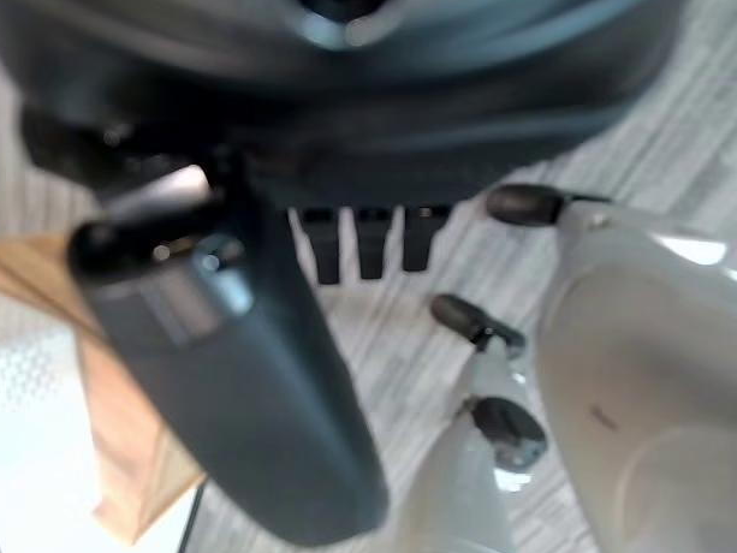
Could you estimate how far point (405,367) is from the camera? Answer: I'd estimate 33.0 inches.
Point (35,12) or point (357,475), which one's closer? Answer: Point (35,12) is nearer the lens.
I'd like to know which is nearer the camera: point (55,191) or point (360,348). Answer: Point (360,348) is closer.
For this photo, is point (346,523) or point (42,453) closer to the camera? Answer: That would be point (346,523).
